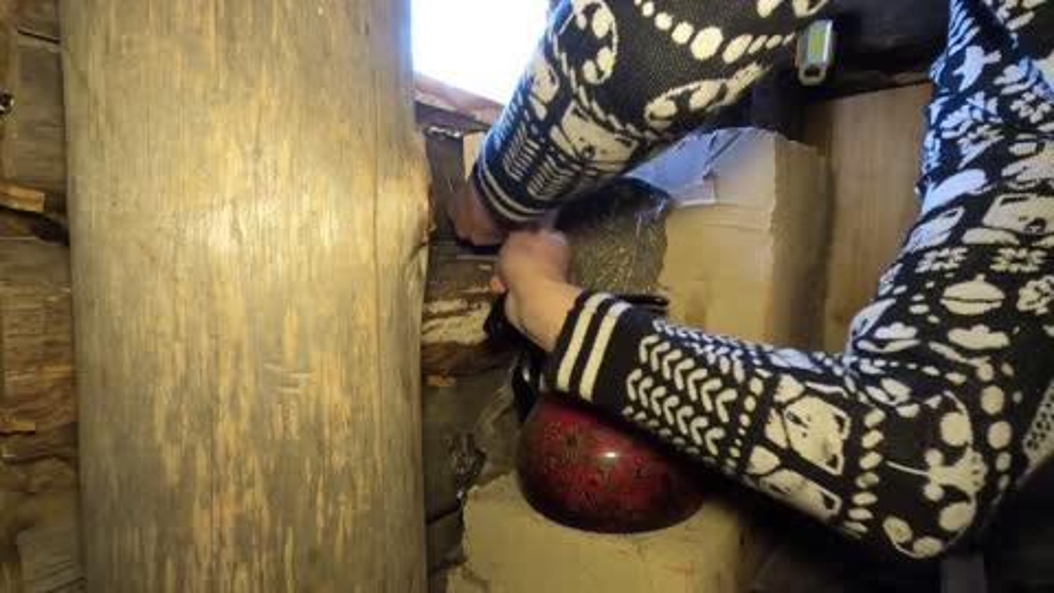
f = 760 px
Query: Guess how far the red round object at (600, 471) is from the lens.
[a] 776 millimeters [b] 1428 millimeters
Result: [a] 776 millimeters
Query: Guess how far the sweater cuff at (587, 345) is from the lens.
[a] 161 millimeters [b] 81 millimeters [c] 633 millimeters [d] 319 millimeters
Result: [c] 633 millimeters
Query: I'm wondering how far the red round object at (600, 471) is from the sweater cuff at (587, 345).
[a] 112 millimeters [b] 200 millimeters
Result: [b] 200 millimeters
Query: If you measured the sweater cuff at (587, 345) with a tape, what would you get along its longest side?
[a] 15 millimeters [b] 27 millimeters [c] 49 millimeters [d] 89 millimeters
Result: [d] 89 millimeters
